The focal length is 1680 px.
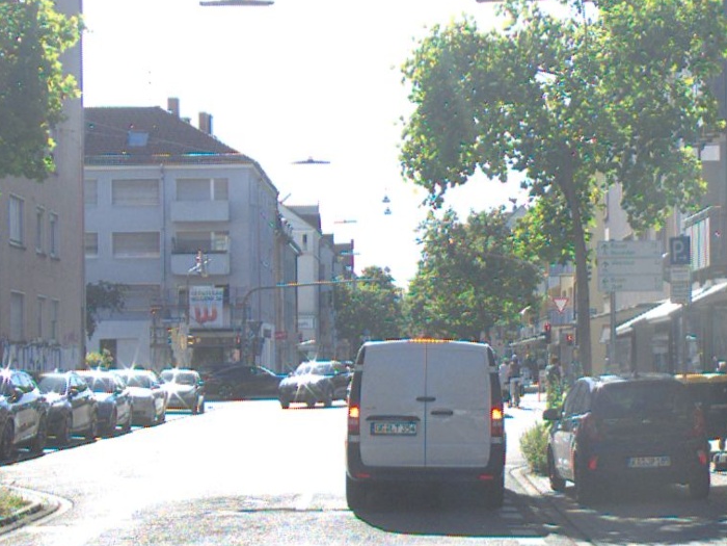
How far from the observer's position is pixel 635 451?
1966cm

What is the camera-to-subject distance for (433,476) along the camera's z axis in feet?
61.1

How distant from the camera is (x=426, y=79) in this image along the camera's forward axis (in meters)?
25.8

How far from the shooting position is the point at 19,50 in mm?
18842

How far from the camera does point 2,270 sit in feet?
159

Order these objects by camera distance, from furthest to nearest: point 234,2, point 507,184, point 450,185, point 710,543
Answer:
point 234,2 > point 507,184 > point 450,185 > point 710,543

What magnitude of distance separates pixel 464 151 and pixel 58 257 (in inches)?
1217

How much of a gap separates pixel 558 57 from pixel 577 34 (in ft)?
2.70

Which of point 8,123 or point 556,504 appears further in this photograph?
point 556,504

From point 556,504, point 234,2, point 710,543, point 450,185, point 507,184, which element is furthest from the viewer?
point 234,2

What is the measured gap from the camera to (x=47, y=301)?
2180 inches

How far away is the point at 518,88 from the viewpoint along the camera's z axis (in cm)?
2445

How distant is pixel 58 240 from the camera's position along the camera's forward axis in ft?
189

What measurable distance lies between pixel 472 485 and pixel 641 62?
9.59 meters

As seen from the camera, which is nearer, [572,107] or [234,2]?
[572,107]

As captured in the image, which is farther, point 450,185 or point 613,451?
point 450,185

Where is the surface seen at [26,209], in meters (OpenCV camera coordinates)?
(-10.40, -1.83, 52.51)

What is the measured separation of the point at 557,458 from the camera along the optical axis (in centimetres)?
2258

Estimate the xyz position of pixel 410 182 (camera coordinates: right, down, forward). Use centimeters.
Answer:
(83, -149, 2910)

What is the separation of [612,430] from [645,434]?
394 millimetres

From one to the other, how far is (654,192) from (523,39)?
2.96 m

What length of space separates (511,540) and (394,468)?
9.83 feet

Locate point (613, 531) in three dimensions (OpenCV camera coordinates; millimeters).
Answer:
(2511, 2479, 16698)
